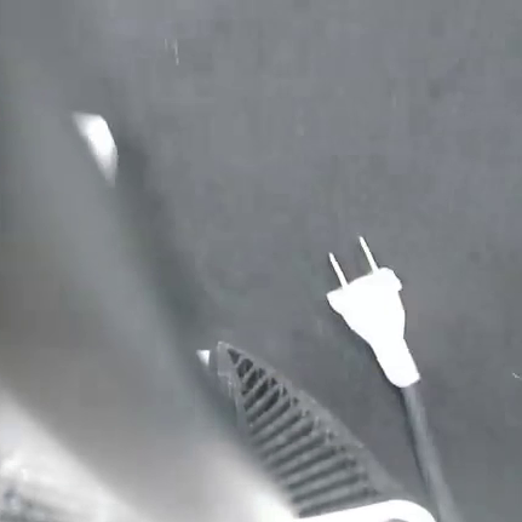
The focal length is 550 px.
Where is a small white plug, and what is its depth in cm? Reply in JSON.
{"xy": [370, 303], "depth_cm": 20.7}
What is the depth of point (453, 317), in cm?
21.0
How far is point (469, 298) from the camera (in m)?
0.210
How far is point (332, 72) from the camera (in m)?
0.206
